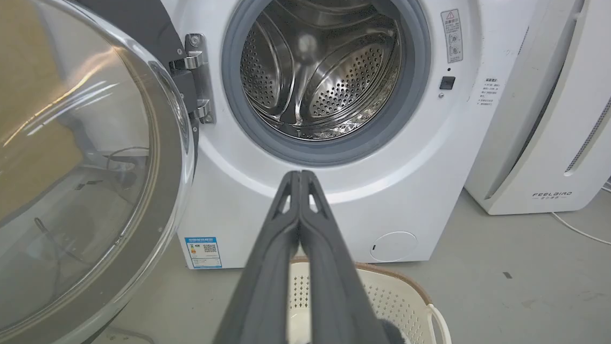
Question: what's the gap in depth from the point at (x=187, y=1) to the point at (x=557, y=160)
In cm, please. A rough figure will do.
Answer: The point at (x=557, y=160) is farther by 37 cm.

Question: How far away from the viewer does the point at (x=240, y=173) sit? In cm, please. A rough figure will do.
Answer: Around 50 cm.

Question: Could you check if the point at (x=365, y=195) is closer to the camera than 110 cm? (Y/N)
Answer: Y

Question: Taking the point at (x=226, y=110) as the closer one, how much farther is the point at (x=249, y=217)? In cm, please. A rough figure will do.
Answer: 11 cm farther.

Question: camera to the point at (x=366, y=161) distance pls
In cm, please. A rough figure will do.
Answer: Its depth is about 51 cm.

Question: Work out how far the point at (x=226, y=110) is from the point at (x=365, y=195). In cm, please. A rough figure will do.
Answer: About 31 cm, straight-line.

Question: Next, the distance between the point at (x=187, y=1) and the point at (x=240, y=173). In cm, please. A rough figure will do.
Answer: It's about 29 cm.

